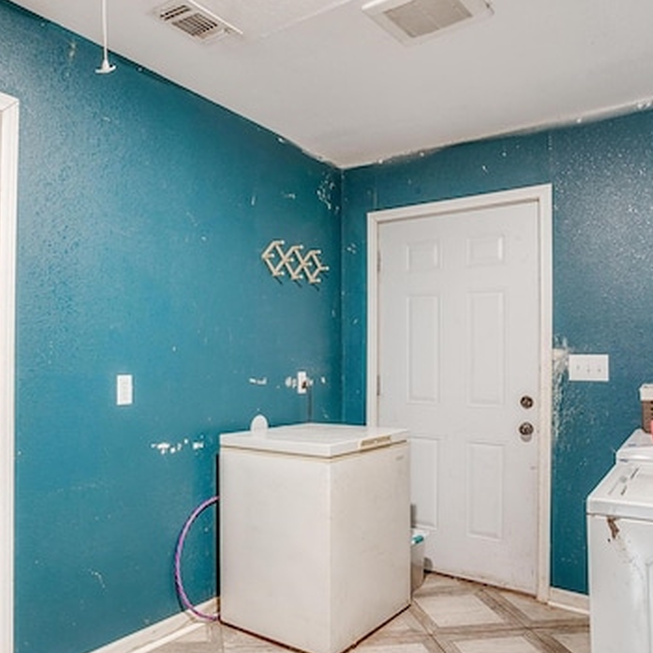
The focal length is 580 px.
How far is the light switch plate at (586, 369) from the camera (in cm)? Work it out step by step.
Opposite edges: (567, 368), (609, 368)
Actual size ≈ 19.7 cm
Apparent size = 609 - 567 = 42 px
Depth = focal length × actual size / apparent size = 580 × 19.7 / 42 = 272.0 cm
